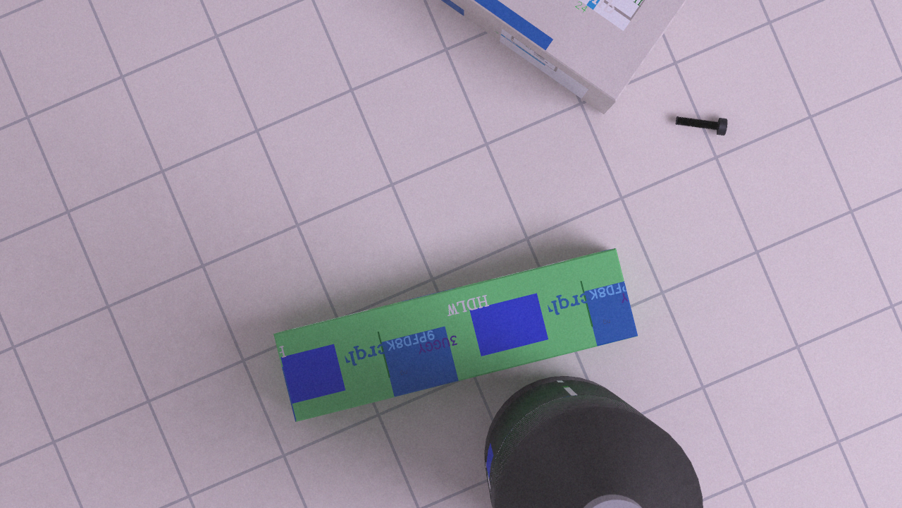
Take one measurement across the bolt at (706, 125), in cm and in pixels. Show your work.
True size ≈ 2.5 cm
Edge pixels: (680, 125), (726, 126)
Size in the image = √((726 − 680)² + (126 − 125)²) = 46 px
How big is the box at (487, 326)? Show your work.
True size ≈ 18.7 cm
Edge pixels: (285, 377), (626, 292)
Size in the image = √((626 − 285)² + (377 − 292)²) = 351 px
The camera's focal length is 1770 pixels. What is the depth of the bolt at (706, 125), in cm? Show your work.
Distance = focal length × true size ÷ size in the image = 1770 × 2.5 ÷ 46 = 96.2 cm
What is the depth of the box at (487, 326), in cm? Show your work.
Distance = focal length × true size ÷ size in the image = 1770 × 18.7 ÷ 351 = 94.3 cm
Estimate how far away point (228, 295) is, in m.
0.977
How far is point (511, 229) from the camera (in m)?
0.977
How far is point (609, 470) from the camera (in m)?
0.702
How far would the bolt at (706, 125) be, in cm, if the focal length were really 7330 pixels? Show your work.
Distance = focal length × true size ÷ size in the image = 7330 × 2.5 ÷ 46 = 398.4 cm
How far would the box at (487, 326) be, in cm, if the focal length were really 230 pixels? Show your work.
Distance = focal length × true size ÷ size in the image = 230 × 18.7 ÷ 351 = 12.3 cm
